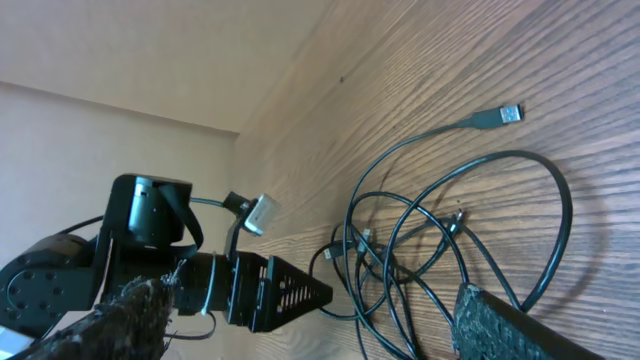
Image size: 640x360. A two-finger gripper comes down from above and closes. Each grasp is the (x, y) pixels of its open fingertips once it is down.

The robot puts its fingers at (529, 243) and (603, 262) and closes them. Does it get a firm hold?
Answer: Yes

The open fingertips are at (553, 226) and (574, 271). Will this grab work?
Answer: No

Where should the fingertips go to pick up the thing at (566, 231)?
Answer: [[540, 241], [590, 255]]

